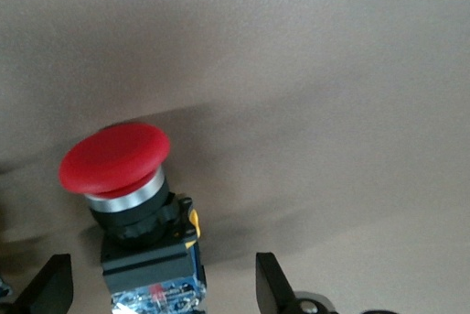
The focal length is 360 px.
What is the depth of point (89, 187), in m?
0.118
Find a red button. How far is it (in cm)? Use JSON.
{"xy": [121, 157], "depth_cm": 12.2}
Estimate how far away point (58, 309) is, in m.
0.136
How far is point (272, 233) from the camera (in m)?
0.165
